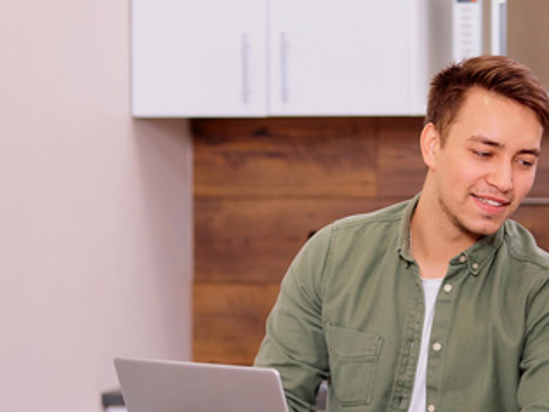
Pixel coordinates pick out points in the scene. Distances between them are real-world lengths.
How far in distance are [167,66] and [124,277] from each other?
0.56 metres

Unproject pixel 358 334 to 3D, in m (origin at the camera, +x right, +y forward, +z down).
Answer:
(0.13, 2.12, 0.21)

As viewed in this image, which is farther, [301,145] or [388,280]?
[301,145]

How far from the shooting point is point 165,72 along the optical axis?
11.6 feet

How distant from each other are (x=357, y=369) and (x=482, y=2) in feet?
5.08

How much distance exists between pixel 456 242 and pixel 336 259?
7.9 inches

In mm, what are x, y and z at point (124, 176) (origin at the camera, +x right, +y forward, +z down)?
(-387, 3482, -76)

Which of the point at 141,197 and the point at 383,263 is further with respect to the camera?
the point at 141,197

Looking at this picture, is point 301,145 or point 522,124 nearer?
point 522,124

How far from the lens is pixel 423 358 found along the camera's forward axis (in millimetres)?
2093

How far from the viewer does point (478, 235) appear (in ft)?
6.93

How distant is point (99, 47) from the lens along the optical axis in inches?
133

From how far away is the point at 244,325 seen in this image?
3871 millimetres

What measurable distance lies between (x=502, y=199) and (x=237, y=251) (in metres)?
1.92

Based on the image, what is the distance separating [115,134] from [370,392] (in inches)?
60.4

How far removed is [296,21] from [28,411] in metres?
1.19

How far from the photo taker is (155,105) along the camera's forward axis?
3.54m

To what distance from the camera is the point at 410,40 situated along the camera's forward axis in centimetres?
336

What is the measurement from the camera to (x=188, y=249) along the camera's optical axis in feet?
12.8

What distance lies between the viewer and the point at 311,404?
7.14 ft

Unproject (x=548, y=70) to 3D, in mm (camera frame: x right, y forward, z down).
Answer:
(700, 3387, -348)
